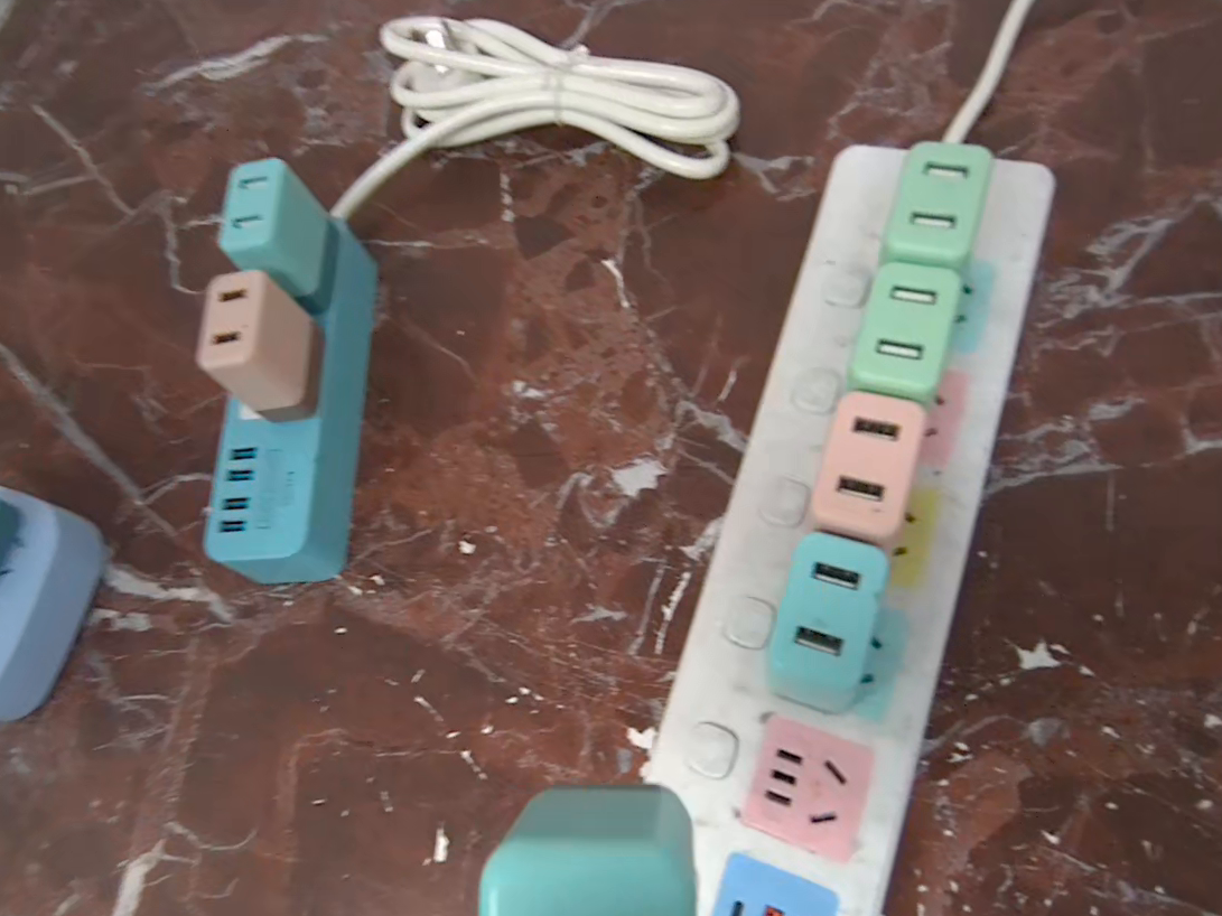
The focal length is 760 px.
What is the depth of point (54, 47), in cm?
51.2
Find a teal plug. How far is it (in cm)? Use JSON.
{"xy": [588, 880], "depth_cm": 8.5}
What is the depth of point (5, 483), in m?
0.407
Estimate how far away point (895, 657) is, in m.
0.244
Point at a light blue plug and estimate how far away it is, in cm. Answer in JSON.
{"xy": [835, 582], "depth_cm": 21.3}
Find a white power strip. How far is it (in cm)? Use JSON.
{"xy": [723, 699], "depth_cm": 25.4}
